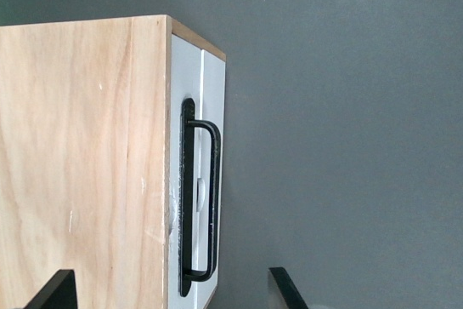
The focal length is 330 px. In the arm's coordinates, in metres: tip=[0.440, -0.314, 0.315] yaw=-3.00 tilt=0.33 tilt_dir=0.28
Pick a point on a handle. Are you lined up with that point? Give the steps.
Handle: at (188, 274)
Where the gripper would land: (259, 179)
Error right in the picture ≈ -0.053 m
Error up in the picture ≈ -0.075 m
Picture right, in the arm's axes = (cos(yaw), sin(yaw)) = (cos(-3.00), sin(-3.00)) = (-0.990, -0.141)
Picture up, in the arm's axes = (-sin(yaw), cos(yaw)) = (0.141, -0.990)
Move = error right · picture right + error up · picture up = -0.053 · (-0.990, -0.141) + (-0.075) · (0.141, -0.990) = (0.042, 0.082) m
Goal = tip + move = (0.440, -0.314) + (0.042, 0.082) = (0.482, -0.232) m
Distance to move = √(0.042² + 0.082²) = 0.092 m
Lined up (within 0.02 m)? 0.092 ≥ 0.02, so no
